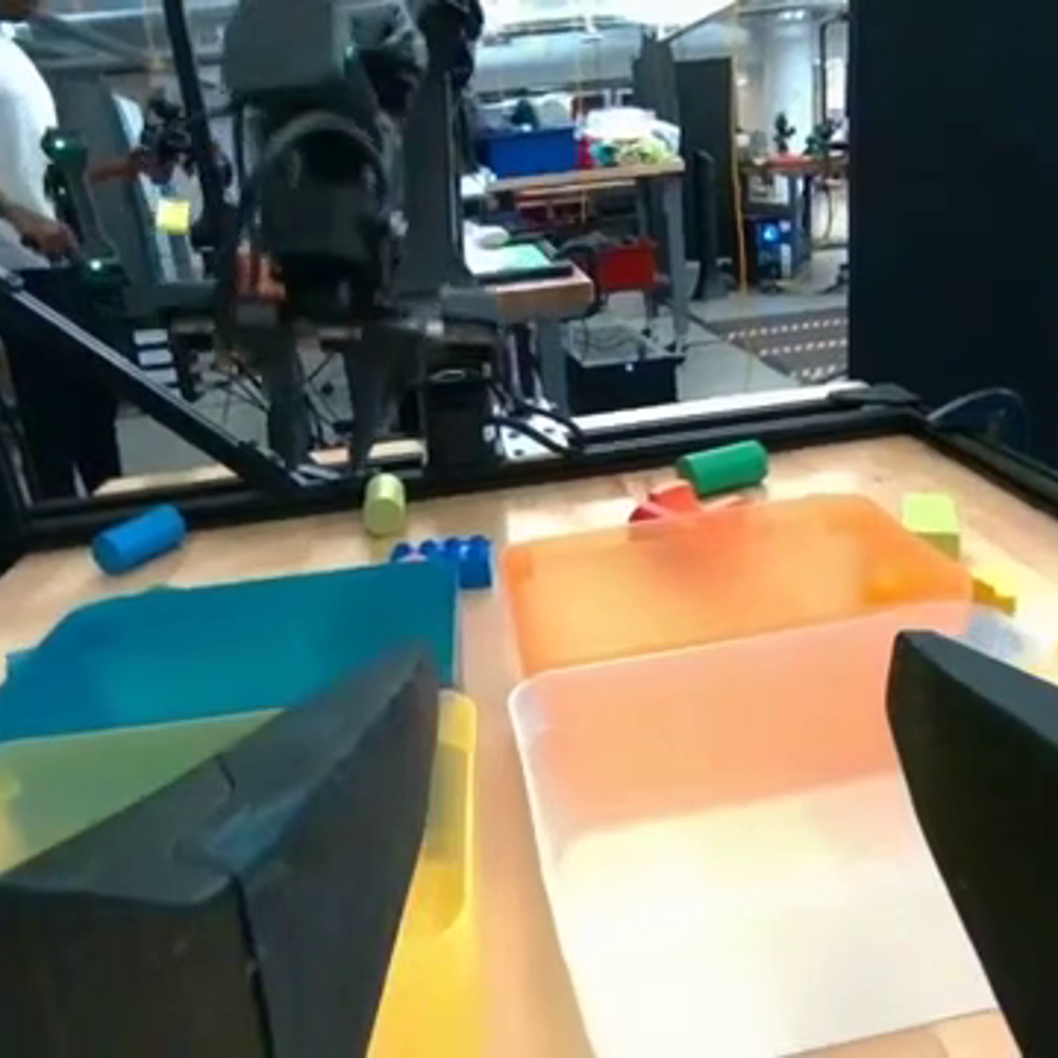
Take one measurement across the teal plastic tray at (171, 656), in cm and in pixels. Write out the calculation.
Physical size ≈ 19.0 cm
Edge pixels: (8, 678), (456, 617)
Size in pixels = √((456 - 8)² + (678 - 617)²) = 452 px
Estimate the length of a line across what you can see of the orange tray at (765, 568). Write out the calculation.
Physical size ≈ 19.6 cm
Edge pixels: (512, 611), (921, 542)
Size in pixels = √((921 - 512)² + (611 - 542)²) = 415 px
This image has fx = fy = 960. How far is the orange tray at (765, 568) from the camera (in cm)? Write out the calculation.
Distance = focal length · physical size / size in pixels = 960 · 19.6 / 415 = 45.3 cm
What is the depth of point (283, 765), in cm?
7.3
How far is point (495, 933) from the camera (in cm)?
31.3
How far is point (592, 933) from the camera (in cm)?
31.0
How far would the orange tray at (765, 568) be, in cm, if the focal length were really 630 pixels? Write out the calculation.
Distance = focal length · physical size / size in pixels = 630 · 19.6 / 415 = 29.8 cm
